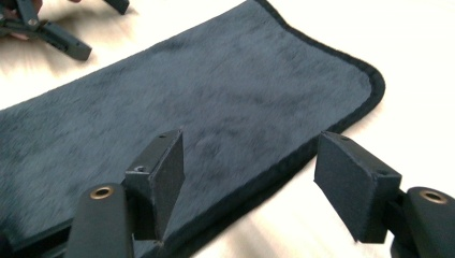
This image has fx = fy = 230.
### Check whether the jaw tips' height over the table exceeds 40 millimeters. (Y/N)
Y

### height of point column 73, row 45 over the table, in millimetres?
about 26 millimeters

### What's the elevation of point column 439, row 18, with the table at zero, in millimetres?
about 0 millimeters

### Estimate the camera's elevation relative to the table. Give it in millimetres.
about 156 millimeters

